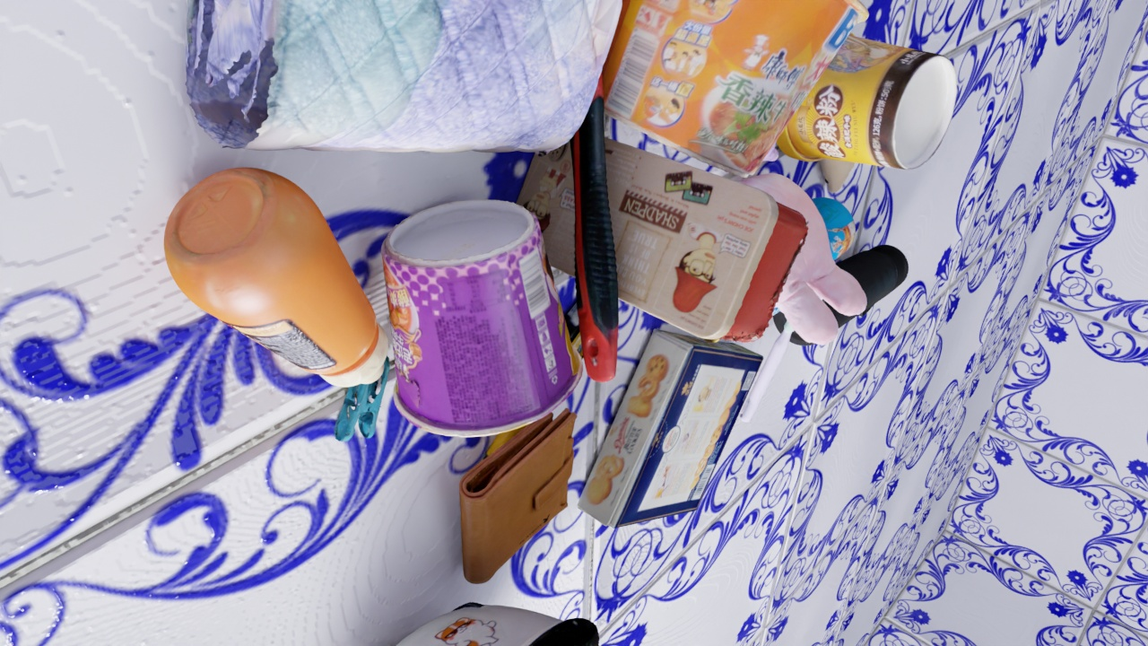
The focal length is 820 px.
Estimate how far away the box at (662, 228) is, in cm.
49.9
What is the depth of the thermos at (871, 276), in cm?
97.6
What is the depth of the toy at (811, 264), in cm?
72.0
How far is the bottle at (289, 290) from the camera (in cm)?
39.6
